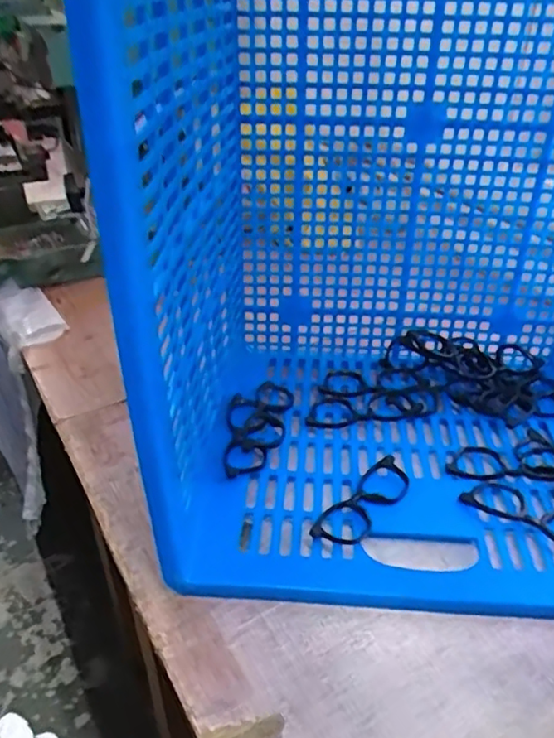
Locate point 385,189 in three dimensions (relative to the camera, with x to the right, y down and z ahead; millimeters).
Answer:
(128, -213, 738)

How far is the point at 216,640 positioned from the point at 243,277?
43.5 centimetres

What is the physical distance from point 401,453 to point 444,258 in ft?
0.837

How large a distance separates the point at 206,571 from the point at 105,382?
37.8cm

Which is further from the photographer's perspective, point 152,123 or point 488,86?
point 488,86

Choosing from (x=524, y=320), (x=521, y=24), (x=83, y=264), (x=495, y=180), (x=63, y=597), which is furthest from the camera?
(x=63, y=597)

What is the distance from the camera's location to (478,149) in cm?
70.6

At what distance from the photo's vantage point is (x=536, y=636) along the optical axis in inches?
20.57

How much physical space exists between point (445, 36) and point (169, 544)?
22.69 inches

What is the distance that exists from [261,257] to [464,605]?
1.516 feet

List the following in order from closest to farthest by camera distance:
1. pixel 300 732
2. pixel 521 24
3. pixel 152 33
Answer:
pixel 152 33, pixel 300 732, pixel 521 24

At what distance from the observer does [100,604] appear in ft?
4.467

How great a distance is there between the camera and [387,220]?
2.475 ft

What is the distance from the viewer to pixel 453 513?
2.042 ft

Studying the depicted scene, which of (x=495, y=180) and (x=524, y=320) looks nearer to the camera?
(x=495, y=180)

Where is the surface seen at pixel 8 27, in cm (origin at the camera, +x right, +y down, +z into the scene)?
(-40.0, -50.9, 94.2)

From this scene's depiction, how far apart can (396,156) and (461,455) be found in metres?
0.349

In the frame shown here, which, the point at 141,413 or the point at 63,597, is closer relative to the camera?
the point at 141,413

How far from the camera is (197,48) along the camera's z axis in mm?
526

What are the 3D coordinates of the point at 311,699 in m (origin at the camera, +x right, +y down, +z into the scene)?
(0.027, 0.258, 0.482)

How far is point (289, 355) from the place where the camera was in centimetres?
85.6

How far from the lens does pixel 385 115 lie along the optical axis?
0.691 metres

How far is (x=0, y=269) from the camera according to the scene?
3.256 ft
